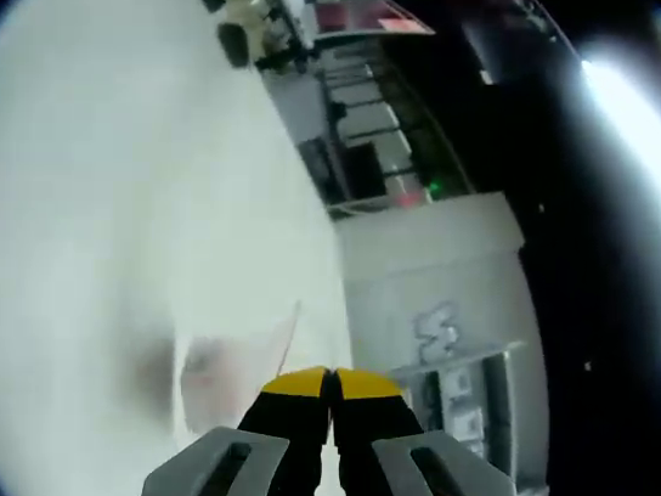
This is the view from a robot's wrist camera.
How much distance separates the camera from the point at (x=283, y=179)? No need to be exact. That's 53 centimetres.
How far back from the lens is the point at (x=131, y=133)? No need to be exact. Close to 14 centimetres.
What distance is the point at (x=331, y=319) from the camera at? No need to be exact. I'd estimate 70 centimetres.
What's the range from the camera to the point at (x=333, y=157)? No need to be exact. 231 centimetres from the camera.
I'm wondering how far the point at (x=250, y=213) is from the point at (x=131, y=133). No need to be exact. Roughly 21 centimetres.
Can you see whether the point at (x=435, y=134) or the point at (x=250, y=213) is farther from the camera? The point at (x=435, y=134) is deeper.
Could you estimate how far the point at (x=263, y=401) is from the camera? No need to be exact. The camera is 7 centimetres from the point at (x=263, y=401).
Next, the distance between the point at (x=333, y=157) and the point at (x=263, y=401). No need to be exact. ~241 centimetres
